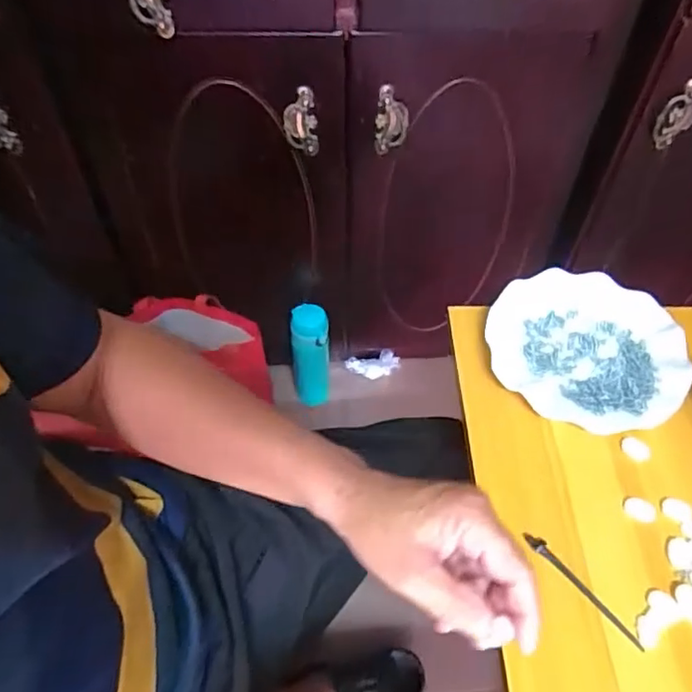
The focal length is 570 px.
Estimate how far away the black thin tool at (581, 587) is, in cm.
42.3
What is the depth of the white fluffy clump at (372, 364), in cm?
112.8
